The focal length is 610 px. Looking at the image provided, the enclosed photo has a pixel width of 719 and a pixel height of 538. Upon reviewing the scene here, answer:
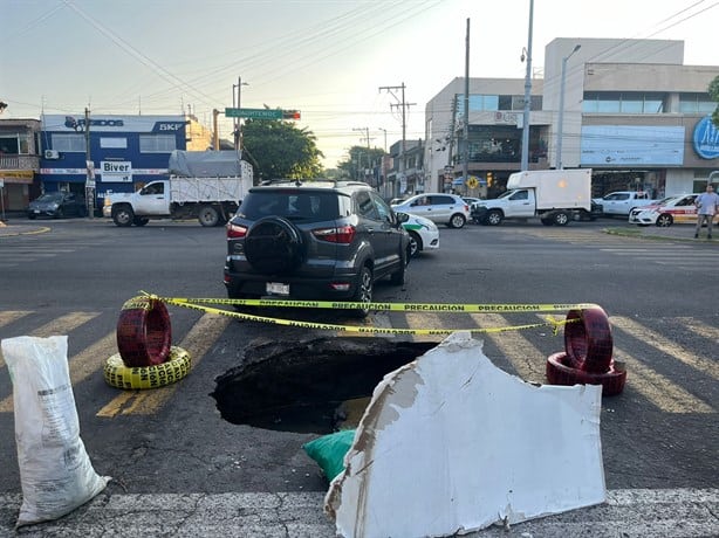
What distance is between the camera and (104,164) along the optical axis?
45156mm

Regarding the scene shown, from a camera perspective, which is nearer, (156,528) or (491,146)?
(156,528)

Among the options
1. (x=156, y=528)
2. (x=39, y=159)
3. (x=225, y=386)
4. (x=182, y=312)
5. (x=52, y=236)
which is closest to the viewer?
(x=156, y=528)

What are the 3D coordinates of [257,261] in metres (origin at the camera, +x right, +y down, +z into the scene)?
(-1.19, -0.09, 7.05)

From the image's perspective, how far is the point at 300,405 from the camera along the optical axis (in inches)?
208

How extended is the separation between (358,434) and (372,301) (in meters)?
6.04

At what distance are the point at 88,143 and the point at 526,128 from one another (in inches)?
1105

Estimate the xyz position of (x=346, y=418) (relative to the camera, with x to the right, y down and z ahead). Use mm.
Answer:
(-110, 1216, 4938)

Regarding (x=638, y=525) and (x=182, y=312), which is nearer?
(x=638, y=525)

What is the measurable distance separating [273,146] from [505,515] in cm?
5654

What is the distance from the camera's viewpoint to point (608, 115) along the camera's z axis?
1847 inches

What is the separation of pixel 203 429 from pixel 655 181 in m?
49.9

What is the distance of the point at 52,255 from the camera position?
15.3 metres

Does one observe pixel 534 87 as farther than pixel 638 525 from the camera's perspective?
Yes

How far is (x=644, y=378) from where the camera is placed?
5629 millimetres

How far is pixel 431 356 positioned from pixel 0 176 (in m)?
48.1

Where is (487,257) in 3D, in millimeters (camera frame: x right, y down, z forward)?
(3164, -274, 14953)

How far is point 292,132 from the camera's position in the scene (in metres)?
58.7

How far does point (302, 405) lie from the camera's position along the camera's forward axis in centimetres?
528

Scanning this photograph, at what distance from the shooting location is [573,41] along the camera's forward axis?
4909cm

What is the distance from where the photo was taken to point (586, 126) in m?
46.8

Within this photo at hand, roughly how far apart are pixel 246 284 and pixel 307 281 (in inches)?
32.9

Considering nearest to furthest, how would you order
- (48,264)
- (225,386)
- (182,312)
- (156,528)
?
(156,528) < (225,386) < (182,312) < (48,264)
